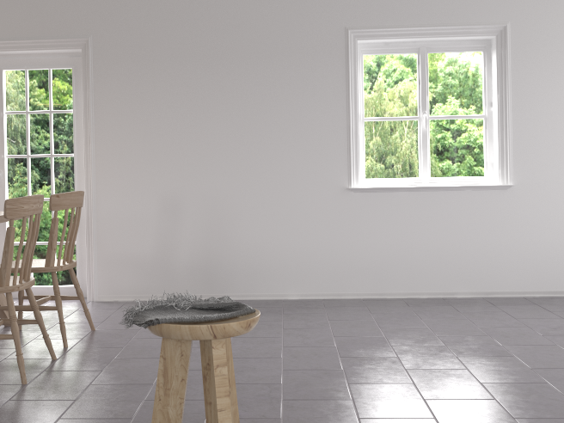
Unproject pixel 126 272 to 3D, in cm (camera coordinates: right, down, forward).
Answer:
(-122, 48, 598)

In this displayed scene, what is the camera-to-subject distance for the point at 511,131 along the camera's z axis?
591cm

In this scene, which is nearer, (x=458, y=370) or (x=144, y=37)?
(x=458, y=370)

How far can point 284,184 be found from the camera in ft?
19.5

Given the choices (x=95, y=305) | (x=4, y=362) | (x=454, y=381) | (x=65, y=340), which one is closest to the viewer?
(x=454, y=381)

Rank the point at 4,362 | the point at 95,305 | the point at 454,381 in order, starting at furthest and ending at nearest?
the point at 95,305, the point at 4,362, the point at 454,381

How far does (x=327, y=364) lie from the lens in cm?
396

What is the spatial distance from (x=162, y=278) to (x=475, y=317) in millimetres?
2365

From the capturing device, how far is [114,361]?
4054 mm

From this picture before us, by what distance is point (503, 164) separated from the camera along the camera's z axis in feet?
19.5

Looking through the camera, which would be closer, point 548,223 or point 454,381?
point 454,381

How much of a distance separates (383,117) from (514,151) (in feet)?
3.35

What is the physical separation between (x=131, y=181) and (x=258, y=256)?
115 cm

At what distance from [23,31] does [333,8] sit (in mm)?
2446

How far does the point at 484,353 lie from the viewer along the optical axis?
13.7 feet

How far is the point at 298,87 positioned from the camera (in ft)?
19.4

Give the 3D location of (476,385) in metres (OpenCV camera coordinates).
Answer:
(0.88, 0.79, 3.57)

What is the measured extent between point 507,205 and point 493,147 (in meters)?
0.48

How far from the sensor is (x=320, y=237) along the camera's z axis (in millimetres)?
5958

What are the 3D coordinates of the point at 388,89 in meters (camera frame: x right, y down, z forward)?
(0.84, -0.97, 6.11)

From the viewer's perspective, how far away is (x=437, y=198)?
19.5 feet

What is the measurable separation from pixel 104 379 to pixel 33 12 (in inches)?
134
